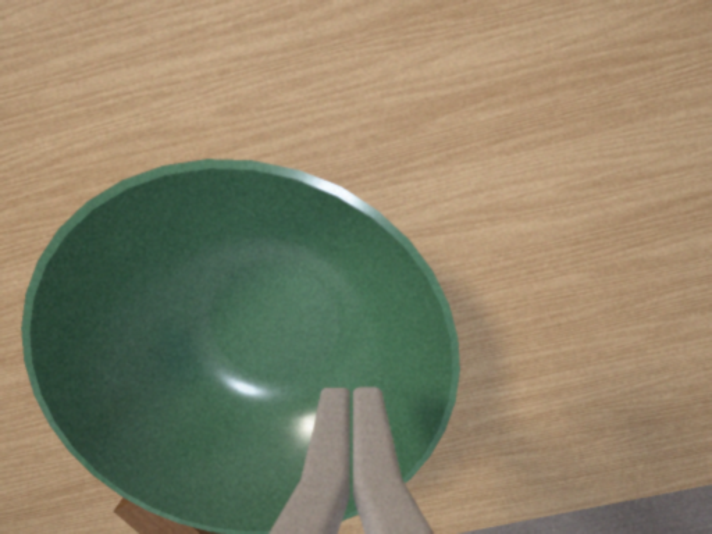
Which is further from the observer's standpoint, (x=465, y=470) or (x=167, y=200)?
(x=465, y=470)

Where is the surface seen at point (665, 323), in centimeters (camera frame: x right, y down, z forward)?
(17.5, 3.2, 18.9)

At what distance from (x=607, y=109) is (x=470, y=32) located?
0.240 feet

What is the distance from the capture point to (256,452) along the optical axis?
180 millimetres

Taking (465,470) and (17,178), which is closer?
(17,178)

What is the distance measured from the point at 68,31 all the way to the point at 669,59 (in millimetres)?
263

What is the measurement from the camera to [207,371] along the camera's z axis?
0.186 metres

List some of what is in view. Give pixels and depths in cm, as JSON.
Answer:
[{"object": "bowl", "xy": [231, 335], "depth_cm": 18.3}]

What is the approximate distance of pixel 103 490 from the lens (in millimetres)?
219

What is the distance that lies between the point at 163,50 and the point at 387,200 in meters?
0.119

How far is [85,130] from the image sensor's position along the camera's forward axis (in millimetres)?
155

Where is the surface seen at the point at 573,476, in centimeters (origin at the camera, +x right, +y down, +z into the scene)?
(14.4, 13.8, 22.2)

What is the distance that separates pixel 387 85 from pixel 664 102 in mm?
129

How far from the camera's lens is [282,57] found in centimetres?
14.8

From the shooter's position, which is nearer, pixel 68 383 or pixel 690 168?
pixel 68 383

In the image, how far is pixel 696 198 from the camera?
0.169 metres

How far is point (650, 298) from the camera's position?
0.606 ft

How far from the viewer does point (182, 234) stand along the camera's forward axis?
15.0 cm
